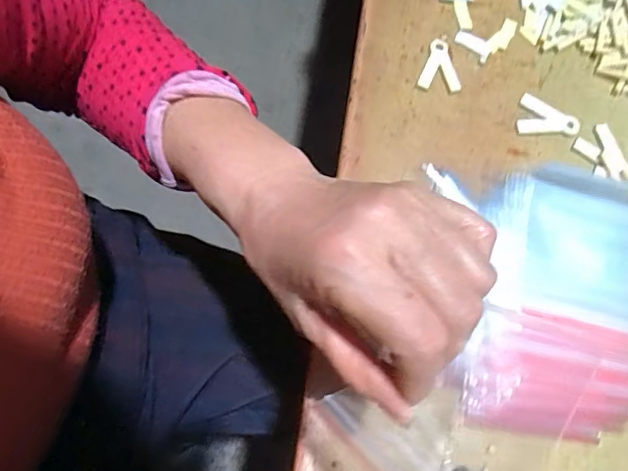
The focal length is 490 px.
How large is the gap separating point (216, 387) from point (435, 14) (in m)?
0.347

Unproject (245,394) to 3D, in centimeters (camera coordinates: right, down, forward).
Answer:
(-5.7, 13.3, 40.2)

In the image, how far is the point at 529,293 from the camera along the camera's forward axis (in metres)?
0.316

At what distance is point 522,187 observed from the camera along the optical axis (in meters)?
0.343

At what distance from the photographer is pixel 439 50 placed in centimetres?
38.0

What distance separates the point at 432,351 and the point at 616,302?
0.678 ft

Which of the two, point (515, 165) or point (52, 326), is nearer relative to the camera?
point (52, 326)

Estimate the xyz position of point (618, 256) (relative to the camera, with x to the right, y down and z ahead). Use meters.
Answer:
(0.199, 0.014, 0.329)

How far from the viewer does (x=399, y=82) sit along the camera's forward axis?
0.368 metres

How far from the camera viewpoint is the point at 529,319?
1.007 feet

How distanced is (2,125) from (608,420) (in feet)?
1.256

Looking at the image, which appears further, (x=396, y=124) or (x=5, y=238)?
(x=396, y=124)

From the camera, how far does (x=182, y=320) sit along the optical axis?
399 mm

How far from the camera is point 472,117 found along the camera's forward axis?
1.202 ft

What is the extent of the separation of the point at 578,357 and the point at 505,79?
0.675 feet

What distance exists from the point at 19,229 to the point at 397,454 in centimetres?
23.8

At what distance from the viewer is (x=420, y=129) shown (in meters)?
0.359

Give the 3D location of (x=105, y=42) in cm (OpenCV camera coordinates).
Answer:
(-13.2, -12.2, 31.0)

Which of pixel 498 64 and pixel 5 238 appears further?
pixel 498 64

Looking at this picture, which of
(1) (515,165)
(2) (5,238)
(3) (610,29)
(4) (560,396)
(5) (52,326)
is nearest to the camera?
(2) (5,238)

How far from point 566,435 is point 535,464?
2.6 centimetres

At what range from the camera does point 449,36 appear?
38.7cm

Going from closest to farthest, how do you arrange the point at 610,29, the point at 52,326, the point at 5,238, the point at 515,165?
the point at 5,238 < the point at 52,326 < the point at 515,165 < the point at 610,29
